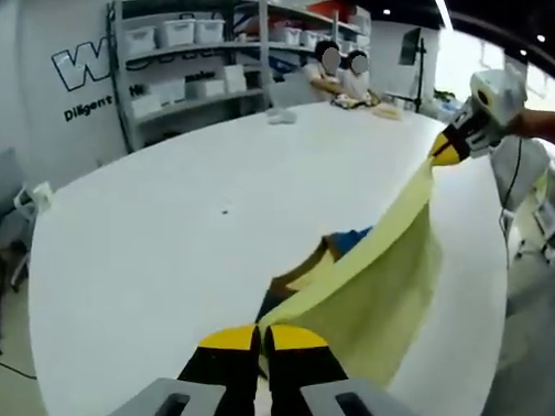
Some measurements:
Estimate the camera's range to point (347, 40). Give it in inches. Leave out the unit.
137.9
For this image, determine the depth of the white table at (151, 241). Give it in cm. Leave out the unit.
39.2
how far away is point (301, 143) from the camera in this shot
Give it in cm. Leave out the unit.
79.0
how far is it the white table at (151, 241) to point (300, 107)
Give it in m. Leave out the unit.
1.206
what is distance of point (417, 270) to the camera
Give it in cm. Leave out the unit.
30.7
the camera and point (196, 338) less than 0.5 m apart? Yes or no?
yes
